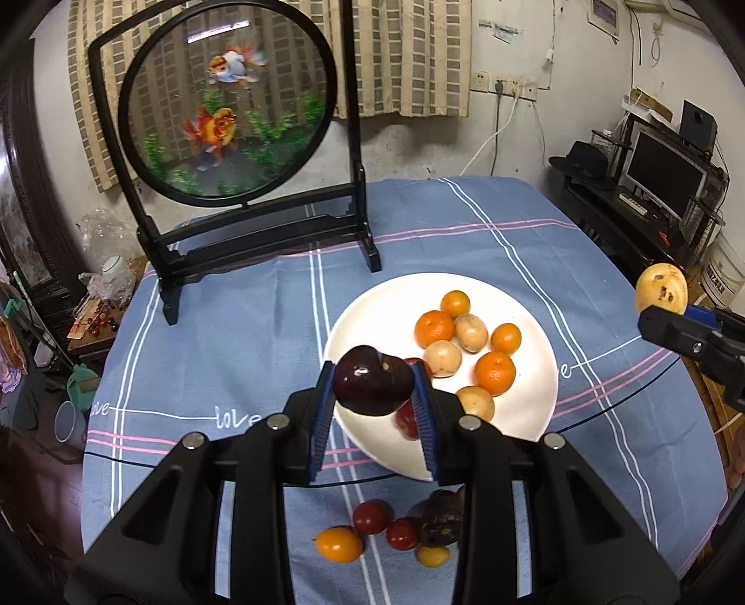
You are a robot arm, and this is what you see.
in this photo, which way does the dark red apple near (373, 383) have to slide to end up at the orange fruit near (495, 373): right or left?
right
versus the white plate near (381, 318), is the dark red apple farther or closer in camera depth?
closer
in this photo, which way does the orange fruit near (495, 373) have to slide to end up at the white plate near (381, 318): right or left?
left
what's the camera-frame offset from the white plate near (381, 318) to the black stand near (177, 270) (left/right, up/down, forward/back)? No need to be exact.
34 cm left; 7 cm up; 5 cm forward
in the picture, is the black stand near (177, 270) down or up relative to the dark red apple?
up
Going by the picture alone, is the black stand near (177, 270) up or down from the orange fruit near (495, 373)? One word.
up
Answer farther or closer: relative to the camera, which way must the orange fruit near (495, 373) move to reach the black stand near (177, 270)?
farther
Would the gripper, opening to 4.5 cm, be wide enough for the dark red apple?
yes
